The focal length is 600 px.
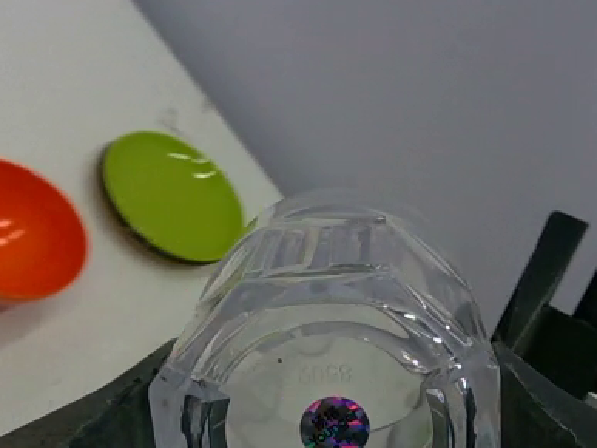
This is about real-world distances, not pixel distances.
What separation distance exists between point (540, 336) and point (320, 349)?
21.8 cm

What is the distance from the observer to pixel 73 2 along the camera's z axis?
2.364 ft

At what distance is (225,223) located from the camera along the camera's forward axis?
64.8 centimetres

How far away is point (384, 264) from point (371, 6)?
667mm

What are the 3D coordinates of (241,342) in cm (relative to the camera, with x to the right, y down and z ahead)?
(-1.0, 2.1, 10.5)

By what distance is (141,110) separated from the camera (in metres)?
0.693

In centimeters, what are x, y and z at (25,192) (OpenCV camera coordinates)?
(-20.1, -2.2, 47.4)

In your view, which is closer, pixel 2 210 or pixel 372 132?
pixel 2 210

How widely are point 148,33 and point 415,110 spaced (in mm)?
343

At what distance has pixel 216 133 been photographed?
77.0cm

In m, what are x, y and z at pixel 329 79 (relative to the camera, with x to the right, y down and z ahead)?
(0.040, -0.178, 0.766)

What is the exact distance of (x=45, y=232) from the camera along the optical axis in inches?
18.79

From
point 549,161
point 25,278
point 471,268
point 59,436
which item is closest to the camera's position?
point 59,436

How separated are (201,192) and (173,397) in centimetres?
55.7

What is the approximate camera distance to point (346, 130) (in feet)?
2.543

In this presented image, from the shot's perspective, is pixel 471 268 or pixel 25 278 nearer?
pixel 25 278

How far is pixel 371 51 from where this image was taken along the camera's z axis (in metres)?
0.733

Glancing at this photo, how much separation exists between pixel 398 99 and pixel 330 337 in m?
0.664

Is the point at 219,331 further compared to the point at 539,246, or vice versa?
the point at 539,246

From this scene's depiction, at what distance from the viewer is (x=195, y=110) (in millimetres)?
763

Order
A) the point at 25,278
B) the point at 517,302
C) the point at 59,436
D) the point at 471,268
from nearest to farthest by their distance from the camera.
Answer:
the point at 59,436 < the point at 517,302 < the point at 25,278 < the point at 471,268

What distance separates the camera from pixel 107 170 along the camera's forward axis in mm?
575

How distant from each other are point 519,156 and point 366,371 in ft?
2.112
